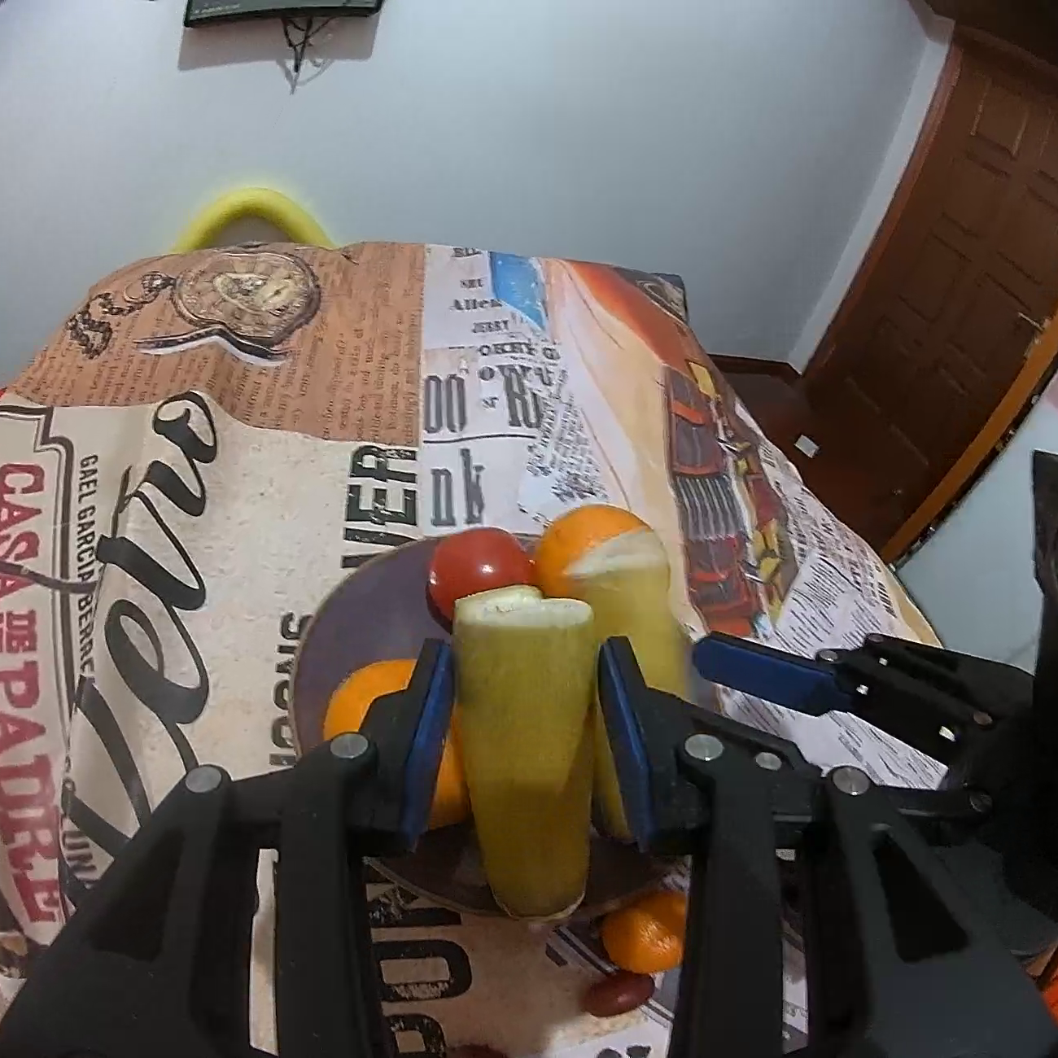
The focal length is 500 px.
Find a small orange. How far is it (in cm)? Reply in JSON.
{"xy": [643, 938], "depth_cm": 13.0}
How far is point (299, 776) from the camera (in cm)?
6.7
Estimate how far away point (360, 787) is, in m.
0.070
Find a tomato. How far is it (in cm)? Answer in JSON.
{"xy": [476, 560], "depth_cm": 22.0}
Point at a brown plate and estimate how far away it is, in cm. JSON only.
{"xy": [376, 615], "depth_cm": 21.9}
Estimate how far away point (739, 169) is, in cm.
115.2
